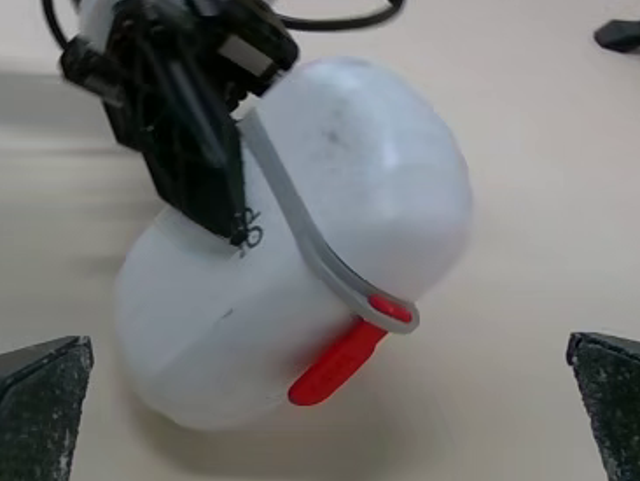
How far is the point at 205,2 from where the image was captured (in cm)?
20.6

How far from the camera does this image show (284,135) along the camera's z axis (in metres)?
0.179

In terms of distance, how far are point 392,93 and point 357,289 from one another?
0.170 feet

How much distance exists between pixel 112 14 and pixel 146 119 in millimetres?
39

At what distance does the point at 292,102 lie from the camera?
0.182 metres

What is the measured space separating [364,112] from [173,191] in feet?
0.181

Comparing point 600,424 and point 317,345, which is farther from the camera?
point 317,345

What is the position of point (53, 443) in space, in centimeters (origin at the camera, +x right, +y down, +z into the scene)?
(-3.4, 2.6, 8.2)

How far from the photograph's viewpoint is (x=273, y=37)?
8.80 inches

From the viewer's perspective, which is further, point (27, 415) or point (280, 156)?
point (280, 156)

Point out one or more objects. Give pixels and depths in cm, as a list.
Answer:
- red latch (333,362): 17.8 cm

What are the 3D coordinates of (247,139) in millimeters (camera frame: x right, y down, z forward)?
(-19, -27, 184)

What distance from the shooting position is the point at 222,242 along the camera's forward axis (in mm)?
179

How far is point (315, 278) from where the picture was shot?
0.165 metres

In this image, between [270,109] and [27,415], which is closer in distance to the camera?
[27,415]

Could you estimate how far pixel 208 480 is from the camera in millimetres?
188

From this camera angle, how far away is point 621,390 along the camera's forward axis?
0.295 ft
